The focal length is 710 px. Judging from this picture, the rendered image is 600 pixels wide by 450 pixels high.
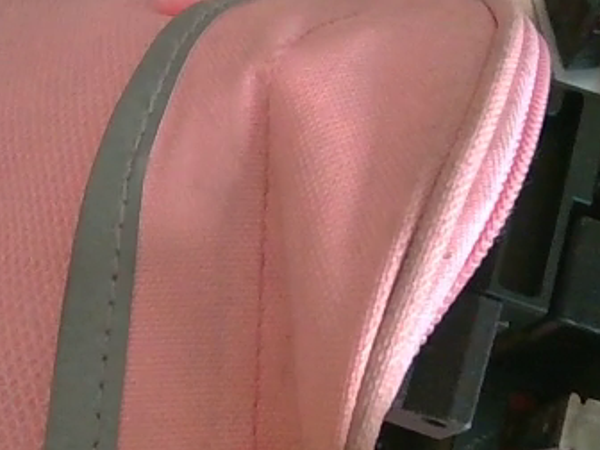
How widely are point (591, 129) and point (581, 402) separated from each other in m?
0.047

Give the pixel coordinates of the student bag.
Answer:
(227, 256)

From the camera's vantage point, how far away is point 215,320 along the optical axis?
4.76 inches

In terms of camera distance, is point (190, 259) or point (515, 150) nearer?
point (515, 150)

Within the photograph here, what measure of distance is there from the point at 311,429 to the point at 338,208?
31 millimetres

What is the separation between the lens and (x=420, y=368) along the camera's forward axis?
10.6cm

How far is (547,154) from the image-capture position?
124mm

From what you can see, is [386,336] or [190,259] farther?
[190,259]

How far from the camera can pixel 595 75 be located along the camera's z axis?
0.524 feet

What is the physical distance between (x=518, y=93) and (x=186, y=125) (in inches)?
2.45

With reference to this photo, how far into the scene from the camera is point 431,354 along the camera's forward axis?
0.106 meters

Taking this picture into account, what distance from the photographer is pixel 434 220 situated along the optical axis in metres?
0.093

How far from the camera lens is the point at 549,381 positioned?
0.412 ft

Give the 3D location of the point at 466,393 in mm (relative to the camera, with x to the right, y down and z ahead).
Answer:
(24, 25, 102)

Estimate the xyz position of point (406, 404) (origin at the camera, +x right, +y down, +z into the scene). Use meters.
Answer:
(0.016, 0.027, 0.104)

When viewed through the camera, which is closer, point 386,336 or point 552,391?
point 386,336

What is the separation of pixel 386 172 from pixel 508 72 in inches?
0.95

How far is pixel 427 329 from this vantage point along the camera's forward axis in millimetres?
91
